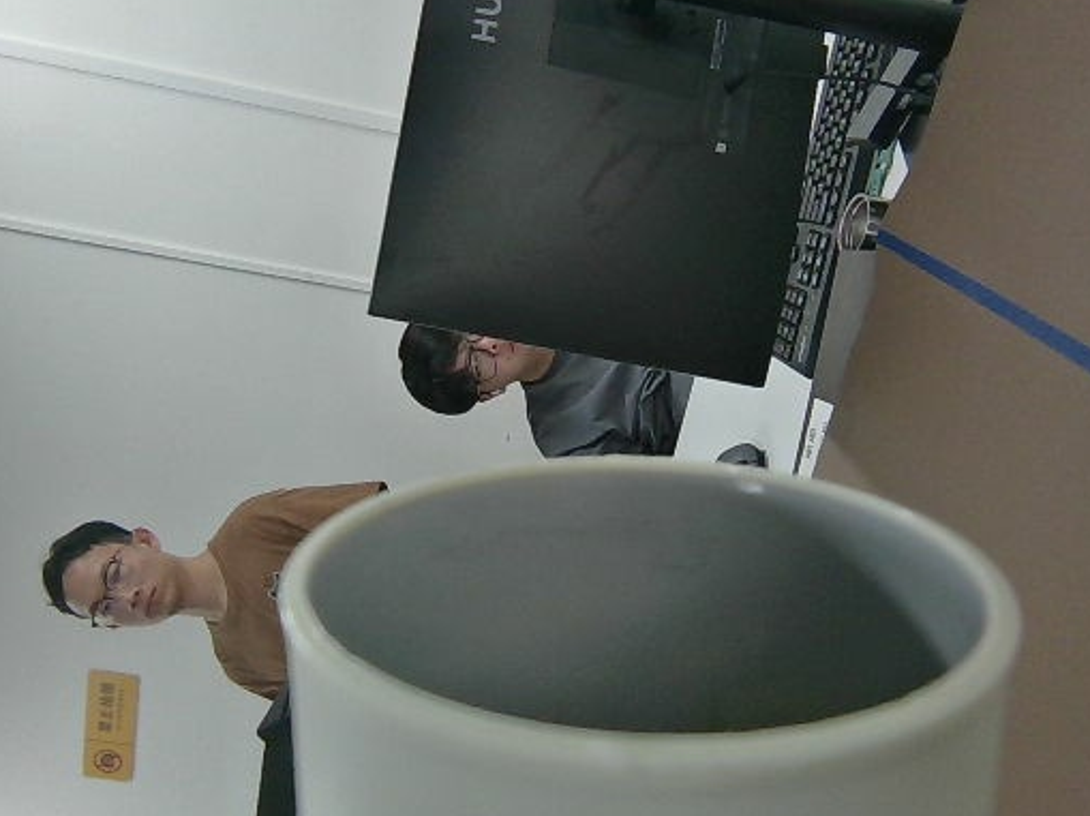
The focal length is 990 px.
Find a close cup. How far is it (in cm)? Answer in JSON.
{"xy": [643, 718], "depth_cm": 15.7}
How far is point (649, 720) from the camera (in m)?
0.16
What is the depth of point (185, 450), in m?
2.75
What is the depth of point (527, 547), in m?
0.15
